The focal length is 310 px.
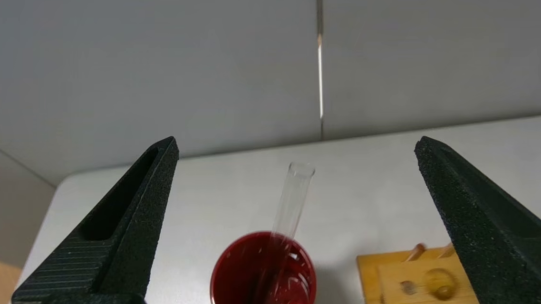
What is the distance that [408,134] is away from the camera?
40.0 cm

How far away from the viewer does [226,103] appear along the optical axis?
359 mm

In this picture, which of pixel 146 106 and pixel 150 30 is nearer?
pixel 150 30

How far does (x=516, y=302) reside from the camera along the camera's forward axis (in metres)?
0.068

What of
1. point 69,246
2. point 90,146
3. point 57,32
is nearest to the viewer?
point 69,246

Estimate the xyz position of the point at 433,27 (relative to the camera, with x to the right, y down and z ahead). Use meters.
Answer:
(0.155, -0.118, 0.289)

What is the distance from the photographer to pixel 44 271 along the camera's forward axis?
65 millimetres

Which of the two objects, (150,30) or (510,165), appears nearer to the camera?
(150,30)

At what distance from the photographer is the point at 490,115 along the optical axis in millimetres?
391

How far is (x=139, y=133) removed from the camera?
39.2 cm

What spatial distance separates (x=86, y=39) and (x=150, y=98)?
8.4 centimetres

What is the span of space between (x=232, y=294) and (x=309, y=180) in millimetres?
162

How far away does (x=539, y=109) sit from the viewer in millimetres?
385

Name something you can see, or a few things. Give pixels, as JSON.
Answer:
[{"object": "empty clear tube", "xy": [293, 201]}]

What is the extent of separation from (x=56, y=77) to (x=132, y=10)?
12.3cm

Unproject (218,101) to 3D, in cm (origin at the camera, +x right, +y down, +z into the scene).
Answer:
(-6.0, -5.8, 35.8)

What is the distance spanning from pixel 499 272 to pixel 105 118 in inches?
15.52

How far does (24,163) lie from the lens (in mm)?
428
